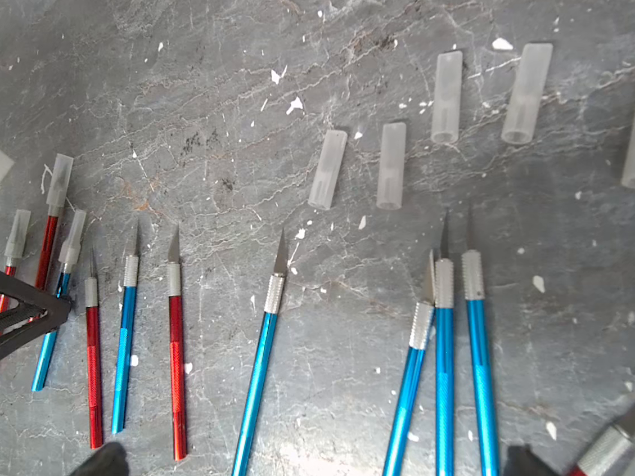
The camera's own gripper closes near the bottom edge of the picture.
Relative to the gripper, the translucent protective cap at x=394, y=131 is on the right.
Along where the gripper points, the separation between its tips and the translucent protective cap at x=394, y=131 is 5.3 in.
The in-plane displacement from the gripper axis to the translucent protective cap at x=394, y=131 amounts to 1.4 in to the right and 2.0 in up.
